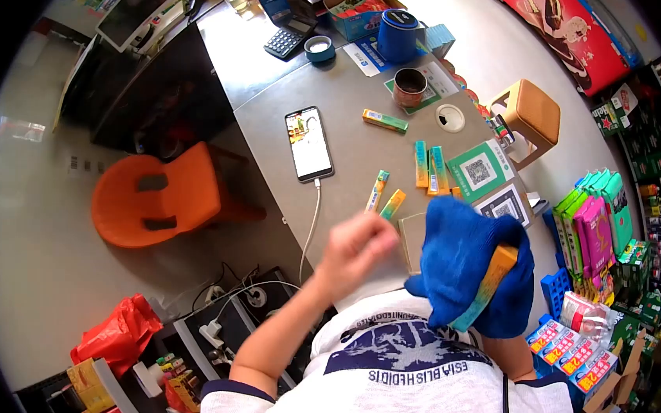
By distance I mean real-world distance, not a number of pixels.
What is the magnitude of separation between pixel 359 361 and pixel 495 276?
146 millimetres

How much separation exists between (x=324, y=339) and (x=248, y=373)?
15.3 centimetres

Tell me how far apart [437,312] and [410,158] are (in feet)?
1.162

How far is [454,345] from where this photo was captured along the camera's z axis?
191 millimetres

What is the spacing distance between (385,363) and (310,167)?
0.374m

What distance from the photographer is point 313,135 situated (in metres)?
0.478

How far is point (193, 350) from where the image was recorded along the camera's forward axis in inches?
18.85

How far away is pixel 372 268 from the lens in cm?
24.5

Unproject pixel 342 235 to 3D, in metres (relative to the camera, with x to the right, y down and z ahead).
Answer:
(0.012, 0.030, 0.252)

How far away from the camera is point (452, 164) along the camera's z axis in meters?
0.441

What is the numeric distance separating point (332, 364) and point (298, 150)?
392mm

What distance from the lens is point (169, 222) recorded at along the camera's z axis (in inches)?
34.15

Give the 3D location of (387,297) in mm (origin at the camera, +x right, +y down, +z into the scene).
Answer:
(102, 164, 405)

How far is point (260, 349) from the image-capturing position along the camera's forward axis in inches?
10.77

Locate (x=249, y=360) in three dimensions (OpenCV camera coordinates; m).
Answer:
(-0.116, 0.211, 0.272)

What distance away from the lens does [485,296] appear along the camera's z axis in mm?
155

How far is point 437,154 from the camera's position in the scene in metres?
0.410

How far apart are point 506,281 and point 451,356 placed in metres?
0.097
